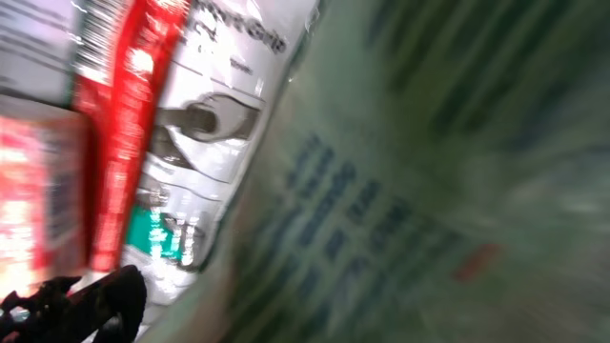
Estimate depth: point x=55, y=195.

4.3 inches

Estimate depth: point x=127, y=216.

5.3 inches

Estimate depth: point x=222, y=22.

4.3 inches

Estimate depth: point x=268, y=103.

4.9 inches

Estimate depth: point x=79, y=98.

4.6 inches

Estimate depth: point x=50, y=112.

4.2 inches

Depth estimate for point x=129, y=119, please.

4.6 inches

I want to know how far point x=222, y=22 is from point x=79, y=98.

2.4 inches

